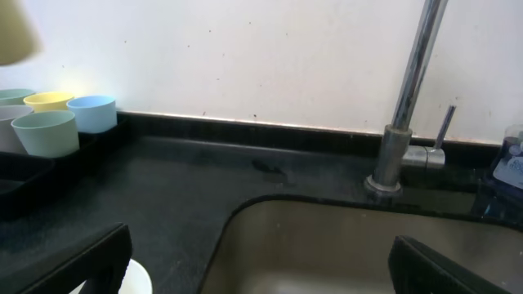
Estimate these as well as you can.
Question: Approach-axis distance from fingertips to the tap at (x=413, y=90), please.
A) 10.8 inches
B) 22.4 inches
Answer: A

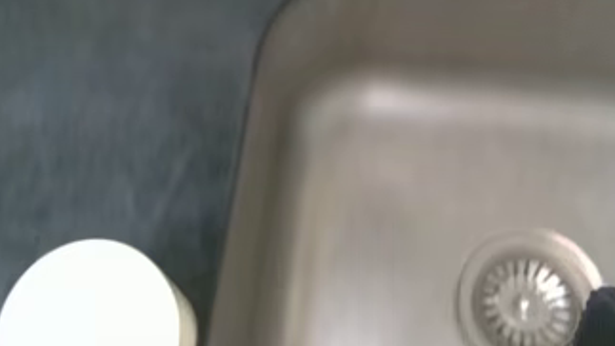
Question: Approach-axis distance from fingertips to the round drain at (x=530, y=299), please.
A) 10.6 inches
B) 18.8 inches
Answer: A

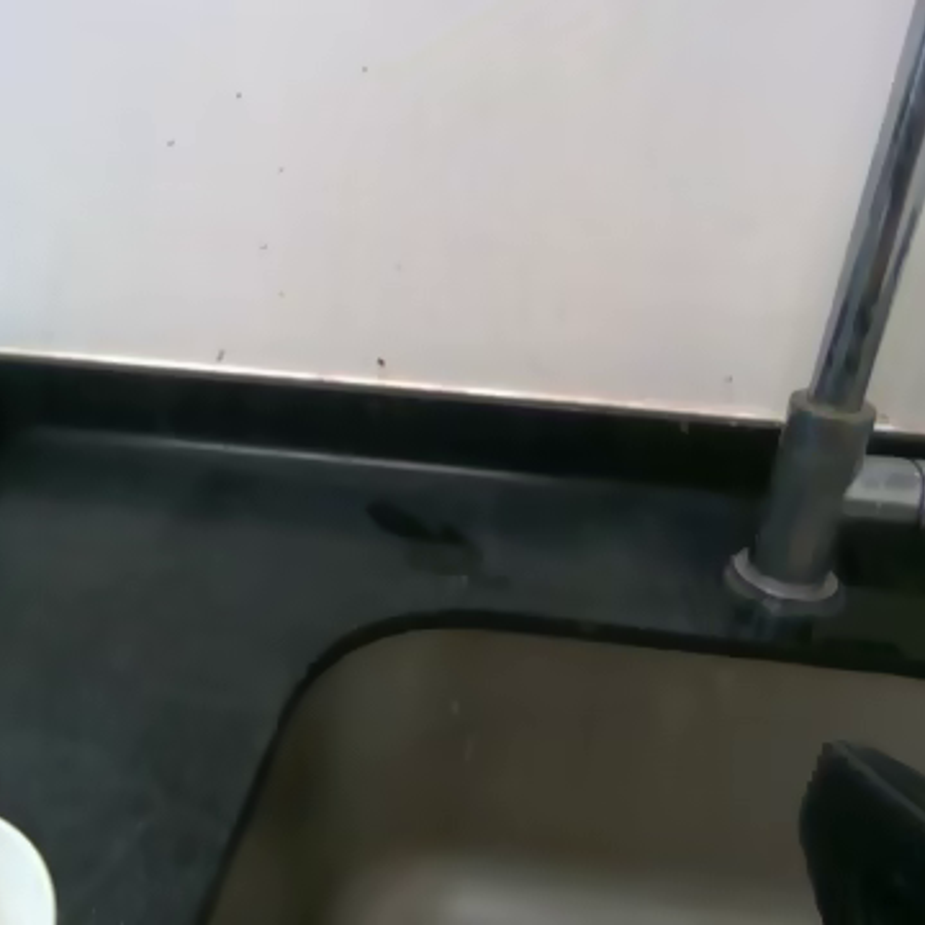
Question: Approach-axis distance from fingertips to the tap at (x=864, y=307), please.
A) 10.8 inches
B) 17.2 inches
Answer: A

